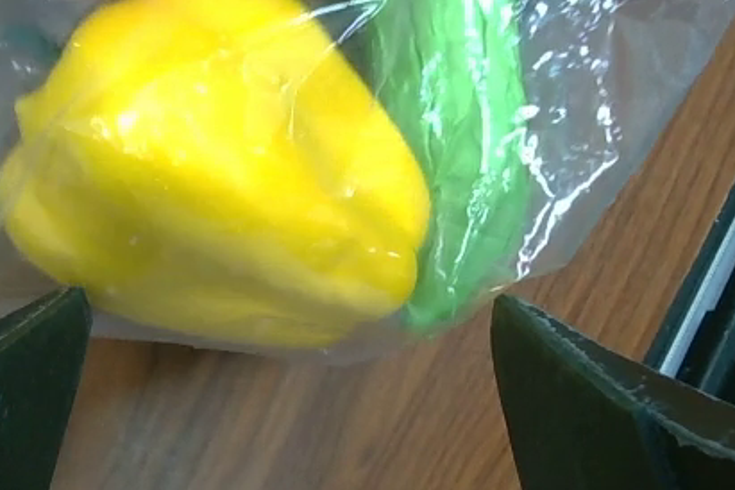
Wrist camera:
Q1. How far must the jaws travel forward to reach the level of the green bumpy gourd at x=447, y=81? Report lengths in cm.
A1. About 3.9 centimeters.

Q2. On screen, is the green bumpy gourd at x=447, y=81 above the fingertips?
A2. Yes.

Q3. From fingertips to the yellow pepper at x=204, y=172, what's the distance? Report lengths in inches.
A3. About 1.6 inches.

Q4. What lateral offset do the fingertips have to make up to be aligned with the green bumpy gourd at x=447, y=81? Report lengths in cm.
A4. Right 3.5 centimeters.

